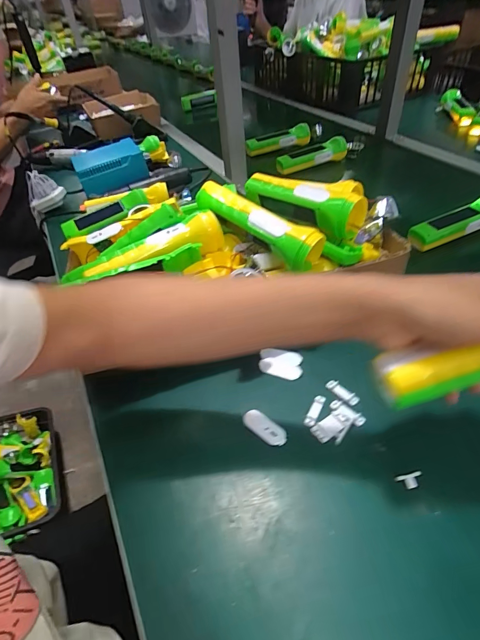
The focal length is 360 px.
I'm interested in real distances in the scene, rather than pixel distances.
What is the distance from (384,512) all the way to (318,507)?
2.21 inches

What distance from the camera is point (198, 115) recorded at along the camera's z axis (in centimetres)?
144.3

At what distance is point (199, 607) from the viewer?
0.281 metres

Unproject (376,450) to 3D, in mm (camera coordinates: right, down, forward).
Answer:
(133, 128, 353)

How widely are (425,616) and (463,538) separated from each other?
6.9 cm

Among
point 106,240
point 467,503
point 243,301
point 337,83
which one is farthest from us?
point 337,83

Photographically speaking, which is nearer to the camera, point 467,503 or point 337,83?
point 467,503

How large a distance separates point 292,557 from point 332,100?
1.368 meters

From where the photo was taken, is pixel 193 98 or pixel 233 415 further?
pixel 193 98

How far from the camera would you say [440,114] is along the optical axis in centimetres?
114.1

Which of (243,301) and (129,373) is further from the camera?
(129,373)

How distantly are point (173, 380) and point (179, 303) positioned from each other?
17.7cm

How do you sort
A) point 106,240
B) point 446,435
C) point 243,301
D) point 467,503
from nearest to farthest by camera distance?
1. point 243,301
2. point 467,503
3. point 446,435
4. point 106,240

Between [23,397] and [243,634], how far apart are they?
1390 millimetres

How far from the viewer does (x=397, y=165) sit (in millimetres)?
1006

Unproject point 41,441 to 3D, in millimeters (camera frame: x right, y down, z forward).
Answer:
(-599, 366, 1092)

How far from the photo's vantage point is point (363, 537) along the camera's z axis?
0.992ft

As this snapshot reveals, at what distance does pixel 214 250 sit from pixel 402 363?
0.263m

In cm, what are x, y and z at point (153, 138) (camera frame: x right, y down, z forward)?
(-21.0, -44.0, 87.6)

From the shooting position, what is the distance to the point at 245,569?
11.62 inches

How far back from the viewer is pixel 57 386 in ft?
4.579

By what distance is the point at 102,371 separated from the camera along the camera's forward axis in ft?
1.379

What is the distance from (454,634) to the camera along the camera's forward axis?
25.1 centimetres
